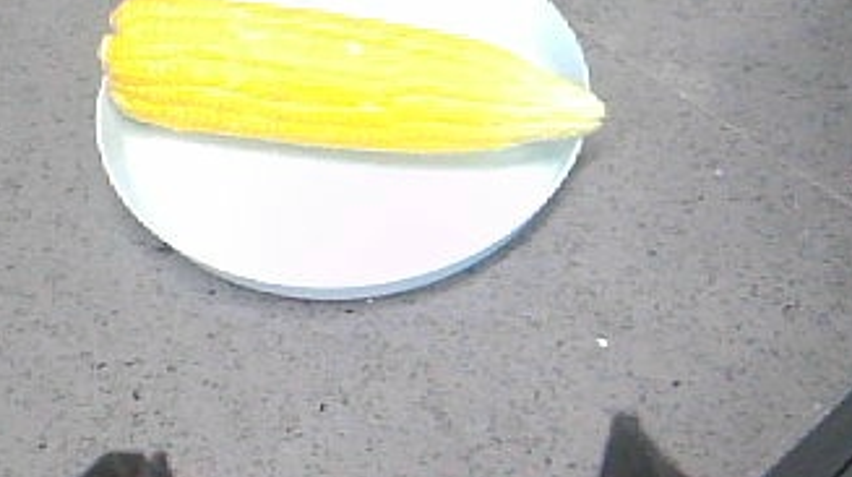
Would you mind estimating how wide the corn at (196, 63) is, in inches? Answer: 1.8 inches
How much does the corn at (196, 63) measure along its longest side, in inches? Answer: 7.0 inches
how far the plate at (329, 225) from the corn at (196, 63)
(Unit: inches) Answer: 2.9 inches
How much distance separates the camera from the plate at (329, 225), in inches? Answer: 17.9 inches
